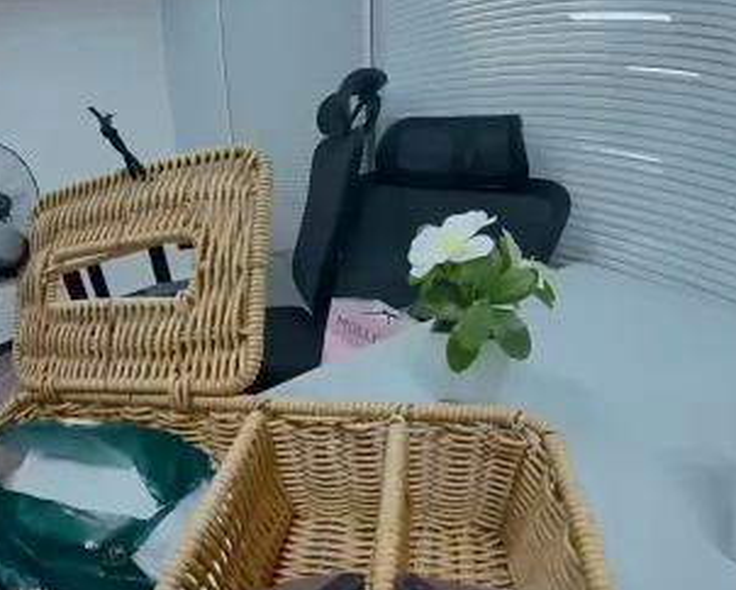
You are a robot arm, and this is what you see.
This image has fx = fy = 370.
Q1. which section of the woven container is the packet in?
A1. the left one

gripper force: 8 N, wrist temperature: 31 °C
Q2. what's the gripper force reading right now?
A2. 8 N

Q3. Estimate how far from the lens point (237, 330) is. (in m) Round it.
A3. 0.18 m

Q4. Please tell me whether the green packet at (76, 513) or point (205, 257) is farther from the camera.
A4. point (205, 257)

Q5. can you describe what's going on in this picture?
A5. an open wicker basket with divided compartments sits in front of a pale table, with a green plastic packet in its left section. a small potted plant with white flowers stands on the table. behind it are black office chairs, window blinds and part of a fan.

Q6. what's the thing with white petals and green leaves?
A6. it's a small potted flowering plant.

